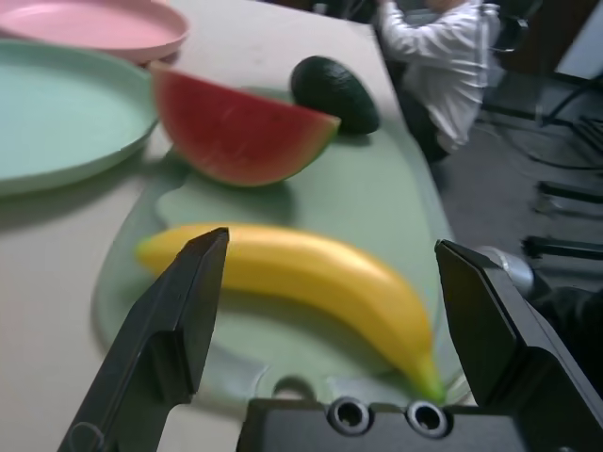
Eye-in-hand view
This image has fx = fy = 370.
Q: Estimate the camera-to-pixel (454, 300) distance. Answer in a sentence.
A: The depth of pixel (454, 300) is 0.111 meters.
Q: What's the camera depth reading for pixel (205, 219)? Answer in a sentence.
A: The depth of pixel (205, 219) is 0.241 meters.
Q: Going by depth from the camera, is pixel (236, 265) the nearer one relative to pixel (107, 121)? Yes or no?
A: yes
